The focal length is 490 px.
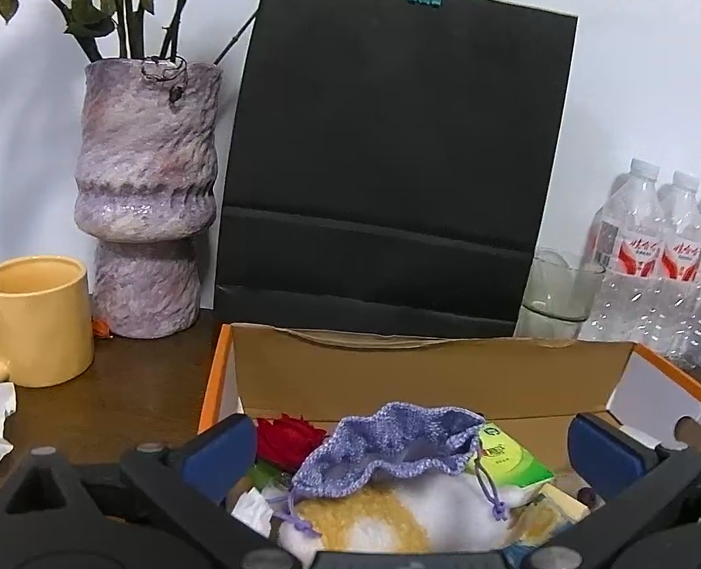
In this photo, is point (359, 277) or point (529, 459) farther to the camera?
point (359, 277)

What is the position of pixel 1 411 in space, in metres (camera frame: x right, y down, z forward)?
(-0.238, 0.081, 0.262)

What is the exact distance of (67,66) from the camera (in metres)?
0.45

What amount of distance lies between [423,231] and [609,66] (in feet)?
0.97

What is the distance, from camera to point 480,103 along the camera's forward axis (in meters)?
0.35

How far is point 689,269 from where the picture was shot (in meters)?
0.45

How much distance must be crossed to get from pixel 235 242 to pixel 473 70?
231mm

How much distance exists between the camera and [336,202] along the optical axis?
38.2 cm

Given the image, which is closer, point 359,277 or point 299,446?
point 299,446

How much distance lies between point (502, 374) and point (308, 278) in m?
0.17

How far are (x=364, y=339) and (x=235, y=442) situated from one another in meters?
0.20

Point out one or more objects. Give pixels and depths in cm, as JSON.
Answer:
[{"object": "yellow mug", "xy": [33, 320], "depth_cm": 30.4}, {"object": "open cardboard box", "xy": [435, 376], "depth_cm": 33.9}, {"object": "purple knit drawstring pouch", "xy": [396, 448], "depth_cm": 18.1}, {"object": "red flower", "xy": [287, 435], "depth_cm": 23.5}, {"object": "black paper bag", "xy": [396, 158], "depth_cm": 37.2}]

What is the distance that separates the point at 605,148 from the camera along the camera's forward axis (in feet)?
1.54

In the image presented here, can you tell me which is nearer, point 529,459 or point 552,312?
point 529,459

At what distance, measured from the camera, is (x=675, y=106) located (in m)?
0.45

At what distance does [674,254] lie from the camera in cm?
44.7

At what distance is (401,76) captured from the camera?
355 millimetres

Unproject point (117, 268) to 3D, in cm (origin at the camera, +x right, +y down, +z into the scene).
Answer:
(-20.6, -1.5, 40.0)
